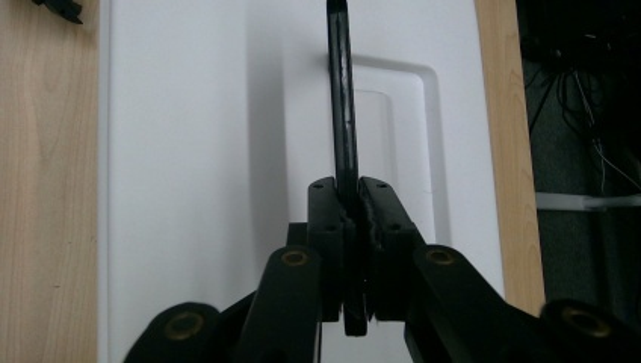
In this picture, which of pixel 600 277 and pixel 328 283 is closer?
pixel 328 283

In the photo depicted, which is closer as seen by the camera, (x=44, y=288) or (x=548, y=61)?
(x=44, y=288)

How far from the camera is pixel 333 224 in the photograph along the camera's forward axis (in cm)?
8.1

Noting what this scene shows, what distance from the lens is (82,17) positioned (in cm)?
23.6

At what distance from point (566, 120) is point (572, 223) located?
0.452m

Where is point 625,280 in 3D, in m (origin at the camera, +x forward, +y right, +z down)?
(1.484, 1.385, 0.451)

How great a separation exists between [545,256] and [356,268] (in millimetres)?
1528

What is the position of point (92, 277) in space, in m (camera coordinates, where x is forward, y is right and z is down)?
(0.222, -0.154, 0.066)

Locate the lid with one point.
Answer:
(188, 152)

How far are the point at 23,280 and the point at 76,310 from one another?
0.119ft

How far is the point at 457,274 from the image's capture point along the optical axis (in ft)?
0.218

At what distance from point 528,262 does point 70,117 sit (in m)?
0.464

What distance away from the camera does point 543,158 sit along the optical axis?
1.363 m

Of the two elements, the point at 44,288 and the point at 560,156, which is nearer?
the point at 44,288

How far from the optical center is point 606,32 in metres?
1.248

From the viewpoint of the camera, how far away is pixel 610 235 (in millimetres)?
1476

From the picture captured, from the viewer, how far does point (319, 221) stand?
83mm

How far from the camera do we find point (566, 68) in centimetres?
144.2
